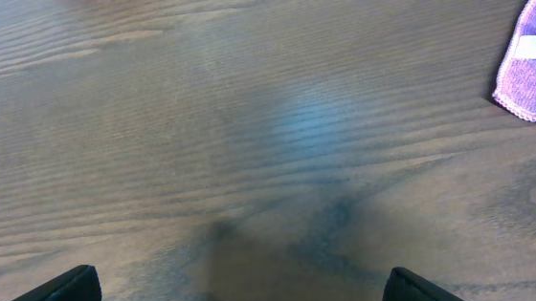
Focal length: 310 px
1. Tell me how far into the scene the cloth at pixel x=523, y=67 sits, measured from the camera.
A) 10 cm B) 20 cm C) 5 cm
B
2. Where does the cloth at pixel x=523, y=67 lie vertically with respect to the gripper's line of approach, according to the wrist camera?
A) 5 cm down B) 5 cm up
B
3. Is the cloth at pixel x=523, y=67 right of the gripper or left of it?
A) right B) left
A
